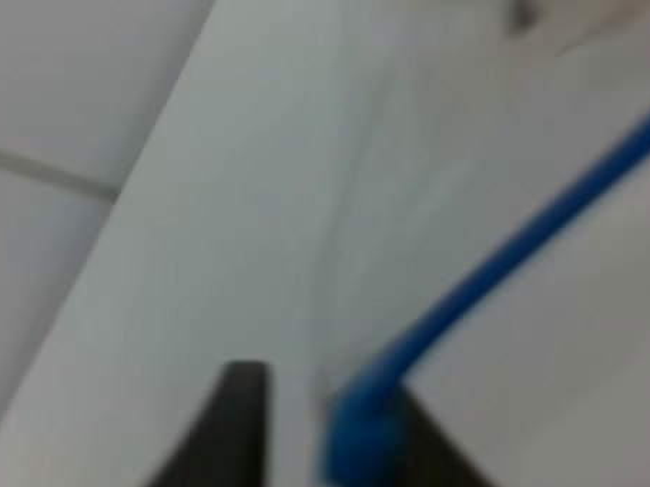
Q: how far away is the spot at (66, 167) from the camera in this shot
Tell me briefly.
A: Roughly 41.1 centimetres.
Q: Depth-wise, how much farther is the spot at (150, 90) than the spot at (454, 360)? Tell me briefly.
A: Depth difference is 17.4 centimetres.
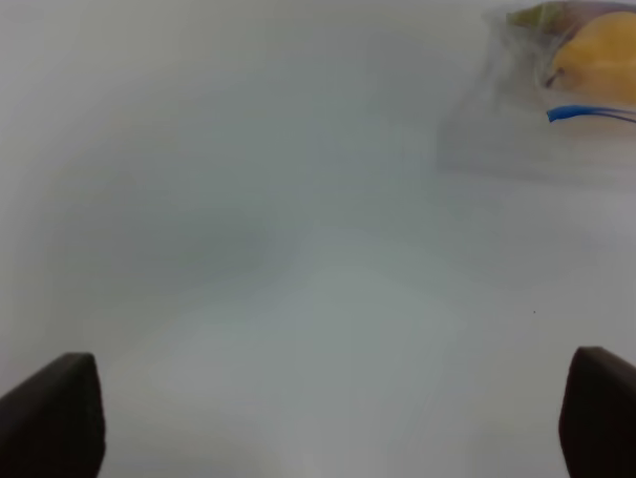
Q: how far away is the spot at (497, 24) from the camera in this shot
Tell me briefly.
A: Roughly 59.6 centimetres.
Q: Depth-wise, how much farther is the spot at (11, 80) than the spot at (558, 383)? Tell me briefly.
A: Depth difference is 11.1 centimetres.
